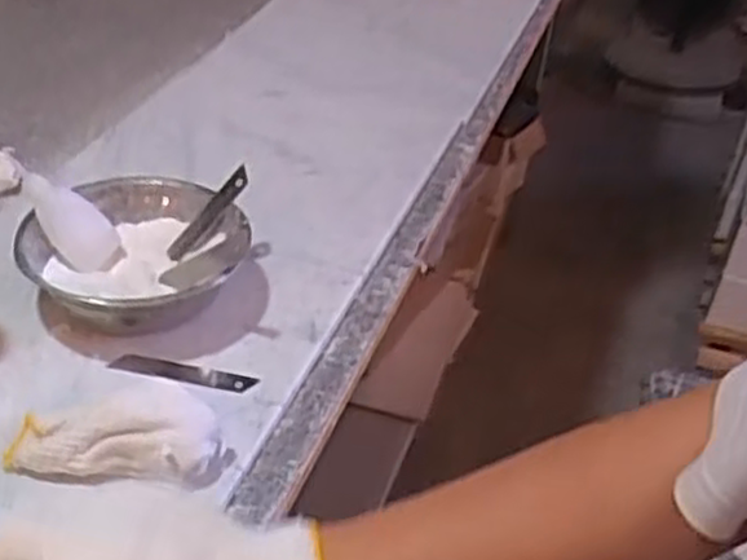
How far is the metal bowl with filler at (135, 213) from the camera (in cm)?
69.2
